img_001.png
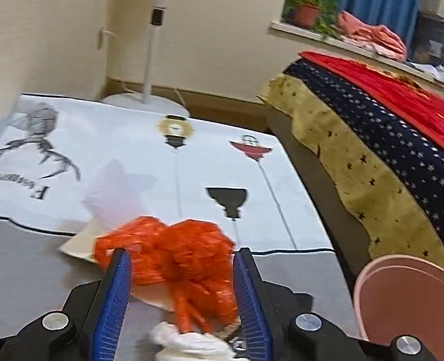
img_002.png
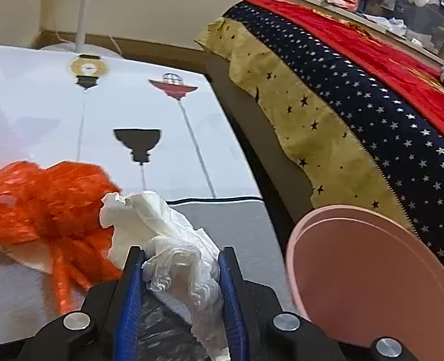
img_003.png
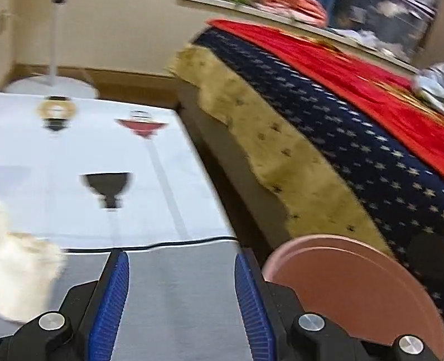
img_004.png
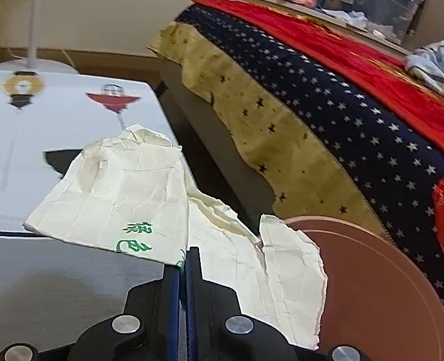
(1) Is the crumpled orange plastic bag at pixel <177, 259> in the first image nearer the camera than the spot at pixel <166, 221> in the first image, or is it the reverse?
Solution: Pretty sure it's the crumpled orange plastic bag at pixel <177, 259> in the first image.
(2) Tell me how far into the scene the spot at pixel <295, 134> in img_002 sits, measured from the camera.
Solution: Looks like 684 millimetres.
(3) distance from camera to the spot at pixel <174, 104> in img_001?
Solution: 1519 millimetres from the camera.
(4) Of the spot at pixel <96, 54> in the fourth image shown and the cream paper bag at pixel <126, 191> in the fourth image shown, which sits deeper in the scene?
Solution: The spot at pixel <96, 54> in the fourth image shown lies farther out.
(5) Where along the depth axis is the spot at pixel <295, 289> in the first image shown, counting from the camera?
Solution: About 336 millimetres from the camera.
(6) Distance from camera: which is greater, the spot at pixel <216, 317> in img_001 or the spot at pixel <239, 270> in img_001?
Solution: Farther: the spot at pixel <216, 317> in img_001
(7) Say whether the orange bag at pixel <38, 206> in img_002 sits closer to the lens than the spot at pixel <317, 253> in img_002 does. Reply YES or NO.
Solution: YES
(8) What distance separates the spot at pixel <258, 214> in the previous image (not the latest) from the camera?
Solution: The camera is 723 millimetres from the spot at pixel <258, 214> in the previous image (not the latest).
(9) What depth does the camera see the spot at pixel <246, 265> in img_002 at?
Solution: I'd say 282 millimetres.
